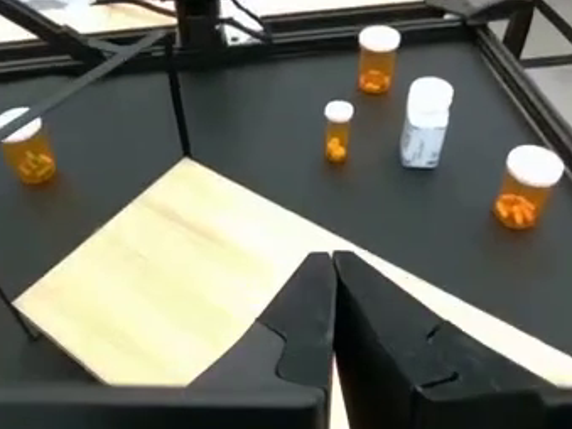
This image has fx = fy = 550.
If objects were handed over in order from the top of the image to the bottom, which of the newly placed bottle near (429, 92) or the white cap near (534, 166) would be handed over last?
the white cap
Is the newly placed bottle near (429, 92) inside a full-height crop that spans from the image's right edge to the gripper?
yes
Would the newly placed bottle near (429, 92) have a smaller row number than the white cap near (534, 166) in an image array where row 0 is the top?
yes
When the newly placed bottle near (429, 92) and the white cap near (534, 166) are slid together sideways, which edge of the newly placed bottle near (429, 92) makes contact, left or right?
right
